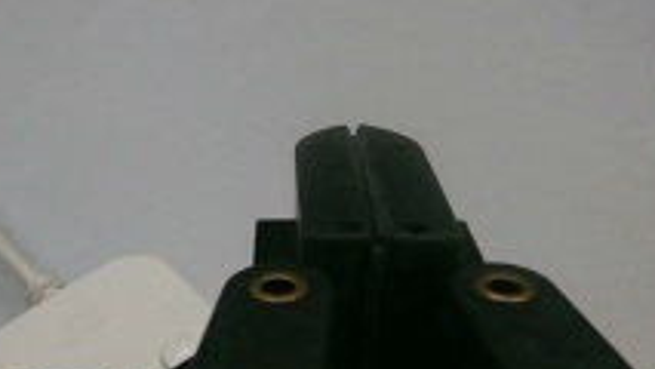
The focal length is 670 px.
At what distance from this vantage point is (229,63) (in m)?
0.36

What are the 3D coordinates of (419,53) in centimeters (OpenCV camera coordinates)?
(5.1, -7.3, 37.8)

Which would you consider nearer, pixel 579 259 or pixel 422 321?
pixel 422 321

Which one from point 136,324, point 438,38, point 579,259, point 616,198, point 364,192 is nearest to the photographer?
point 364,192

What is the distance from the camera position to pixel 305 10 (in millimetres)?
406

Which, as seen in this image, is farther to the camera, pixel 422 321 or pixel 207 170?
pixel 207 170

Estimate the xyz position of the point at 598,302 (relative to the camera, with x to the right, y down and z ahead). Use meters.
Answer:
(0.105, 0.046, 0.260)

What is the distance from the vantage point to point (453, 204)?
0.29 meters

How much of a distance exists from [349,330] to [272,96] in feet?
0.87

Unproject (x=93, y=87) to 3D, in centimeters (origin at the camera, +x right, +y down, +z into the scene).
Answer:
(-12.0, -5.0, 34.2)

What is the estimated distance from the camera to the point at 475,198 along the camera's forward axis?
0.978ft

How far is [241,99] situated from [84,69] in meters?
0.09

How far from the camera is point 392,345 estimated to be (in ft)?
0.29

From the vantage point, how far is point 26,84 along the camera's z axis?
34.2 centimetres

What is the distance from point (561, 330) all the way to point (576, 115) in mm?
297

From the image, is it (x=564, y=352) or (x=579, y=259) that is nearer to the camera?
(x=564, y=352)

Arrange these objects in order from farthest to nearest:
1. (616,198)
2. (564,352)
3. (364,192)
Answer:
(616,198)
(364,192)
(564,352)

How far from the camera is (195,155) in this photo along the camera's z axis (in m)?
0.31

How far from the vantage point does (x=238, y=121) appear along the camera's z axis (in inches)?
12.95

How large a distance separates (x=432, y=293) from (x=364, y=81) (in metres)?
0.28

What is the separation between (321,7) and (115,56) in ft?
0.41

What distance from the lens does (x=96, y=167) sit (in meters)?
0.30

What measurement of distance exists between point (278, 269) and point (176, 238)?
20.1cm
